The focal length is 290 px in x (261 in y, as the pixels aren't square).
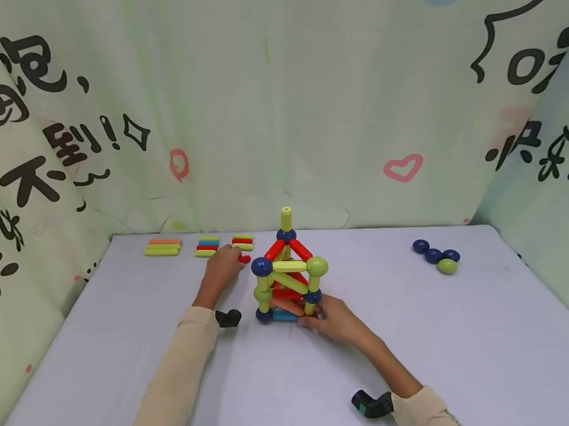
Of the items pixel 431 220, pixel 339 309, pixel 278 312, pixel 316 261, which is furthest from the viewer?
pixel 431 220

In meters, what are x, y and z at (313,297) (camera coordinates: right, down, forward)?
(0.048, 0.162, 0.509)

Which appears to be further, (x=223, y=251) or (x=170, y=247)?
(x=170, y=247)

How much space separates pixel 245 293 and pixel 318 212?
0.29m

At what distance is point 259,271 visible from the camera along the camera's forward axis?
17.83 inches

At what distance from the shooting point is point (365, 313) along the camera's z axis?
23.21 inches

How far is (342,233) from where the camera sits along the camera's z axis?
2.588 feet

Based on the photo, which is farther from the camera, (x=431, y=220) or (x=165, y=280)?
(x=431, y=220)

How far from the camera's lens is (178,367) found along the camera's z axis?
390 mm

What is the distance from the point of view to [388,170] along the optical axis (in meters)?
0.70

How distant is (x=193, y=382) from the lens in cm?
39.6

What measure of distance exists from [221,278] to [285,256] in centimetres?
13.9

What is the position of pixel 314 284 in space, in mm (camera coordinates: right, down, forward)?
(48, 132, 492)

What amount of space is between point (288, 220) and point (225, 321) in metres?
0.23

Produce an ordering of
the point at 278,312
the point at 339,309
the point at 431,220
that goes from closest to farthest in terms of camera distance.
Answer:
the point at 339,309 → the point at 278,312 → the point at 431,220

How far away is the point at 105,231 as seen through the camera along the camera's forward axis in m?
0.71

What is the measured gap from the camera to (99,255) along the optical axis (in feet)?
2.24

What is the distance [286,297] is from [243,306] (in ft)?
0.33

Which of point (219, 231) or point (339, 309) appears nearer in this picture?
point (339, 309)

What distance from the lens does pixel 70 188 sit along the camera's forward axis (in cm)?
56.4

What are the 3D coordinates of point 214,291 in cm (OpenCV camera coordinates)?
(-13.1, 16.4, 52.9)

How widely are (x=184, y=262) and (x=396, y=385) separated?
487mm

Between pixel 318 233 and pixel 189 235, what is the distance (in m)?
0.35
